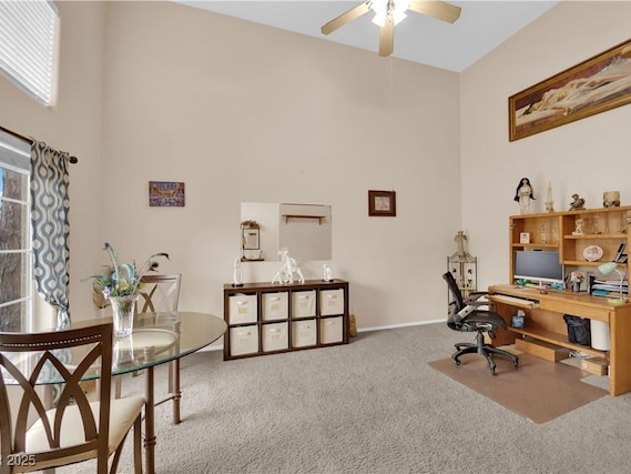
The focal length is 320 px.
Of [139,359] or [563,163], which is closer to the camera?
[139,359]

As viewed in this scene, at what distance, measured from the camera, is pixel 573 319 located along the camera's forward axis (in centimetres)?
297

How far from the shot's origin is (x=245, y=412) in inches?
91.2

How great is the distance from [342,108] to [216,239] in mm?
2397

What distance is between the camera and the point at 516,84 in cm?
398

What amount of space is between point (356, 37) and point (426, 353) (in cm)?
402

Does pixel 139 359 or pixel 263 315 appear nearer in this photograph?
pixel 139 359

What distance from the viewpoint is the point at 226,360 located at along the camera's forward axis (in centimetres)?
334

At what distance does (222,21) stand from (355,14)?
2020mm

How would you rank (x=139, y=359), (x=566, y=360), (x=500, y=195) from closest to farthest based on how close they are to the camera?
(x=139, y=359) → (x=566, y=360) → (x=500, y=195)

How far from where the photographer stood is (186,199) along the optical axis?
368cm

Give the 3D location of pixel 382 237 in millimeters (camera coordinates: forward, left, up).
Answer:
(4433, -944, -1)

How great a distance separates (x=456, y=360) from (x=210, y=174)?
3.33m

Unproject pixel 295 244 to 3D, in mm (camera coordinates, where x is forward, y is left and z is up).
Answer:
(4076, 250, -101)

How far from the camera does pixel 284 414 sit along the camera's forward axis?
7.46ft

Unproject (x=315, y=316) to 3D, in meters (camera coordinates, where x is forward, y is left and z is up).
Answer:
(3.74, -0.01, -0.94)

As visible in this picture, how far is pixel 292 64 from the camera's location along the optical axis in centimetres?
409

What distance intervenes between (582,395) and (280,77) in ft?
14.7

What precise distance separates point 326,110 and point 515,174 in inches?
102

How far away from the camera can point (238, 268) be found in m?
3.73

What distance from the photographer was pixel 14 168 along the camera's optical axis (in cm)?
221

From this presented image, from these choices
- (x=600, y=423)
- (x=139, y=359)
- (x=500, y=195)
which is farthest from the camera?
(x=500, y=195)

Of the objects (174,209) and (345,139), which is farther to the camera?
(345,139)
